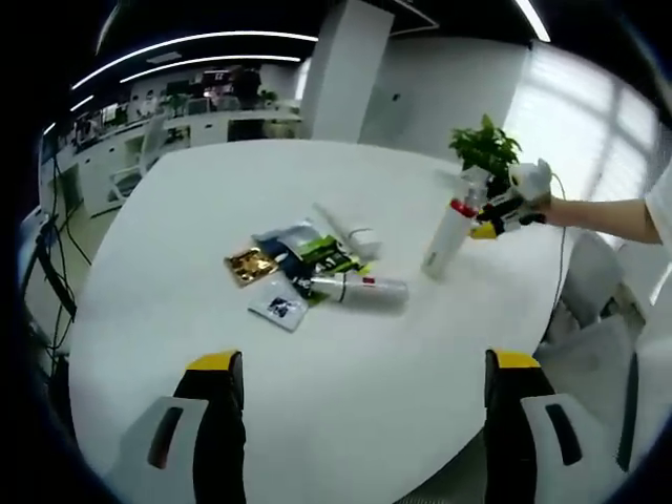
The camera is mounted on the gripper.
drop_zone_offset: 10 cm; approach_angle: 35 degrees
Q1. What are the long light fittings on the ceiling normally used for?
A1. Lighting the room

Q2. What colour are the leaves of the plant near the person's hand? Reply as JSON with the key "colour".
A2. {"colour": "green"}

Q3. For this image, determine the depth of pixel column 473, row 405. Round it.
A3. Approximately 19 centimetres

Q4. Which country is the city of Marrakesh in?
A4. Morocco

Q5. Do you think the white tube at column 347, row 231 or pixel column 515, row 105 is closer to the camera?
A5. The white tube at column 347, row 231

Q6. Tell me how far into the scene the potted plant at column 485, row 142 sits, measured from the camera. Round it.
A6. Approximately 80 centimetres

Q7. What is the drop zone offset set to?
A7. The drop zone offset is set to 10 cm.

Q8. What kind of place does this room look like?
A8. An office or lab

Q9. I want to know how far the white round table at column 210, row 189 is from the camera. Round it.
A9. Approximately 42 centimetres

